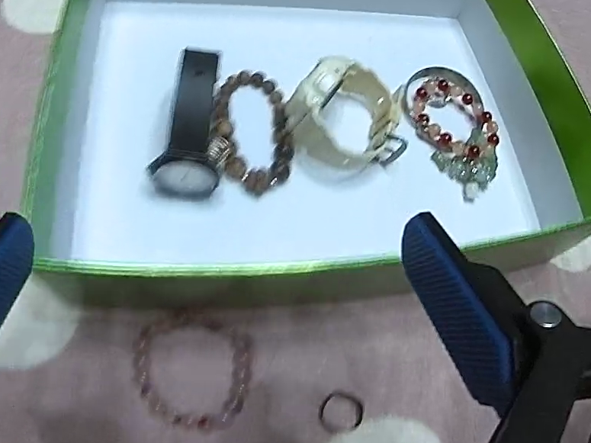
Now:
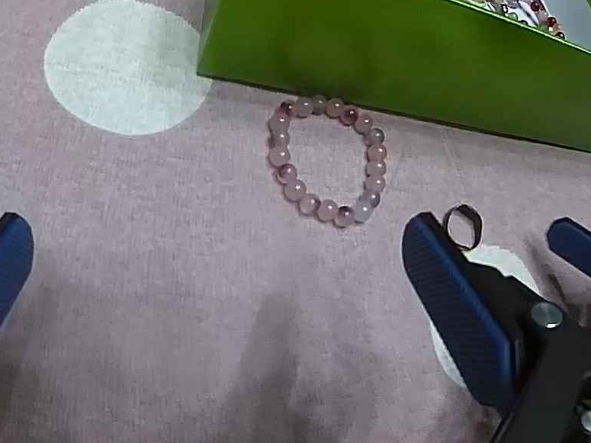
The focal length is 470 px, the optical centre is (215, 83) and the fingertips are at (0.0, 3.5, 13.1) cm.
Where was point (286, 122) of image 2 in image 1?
[147, 347]
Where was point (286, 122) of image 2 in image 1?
[147, 347]
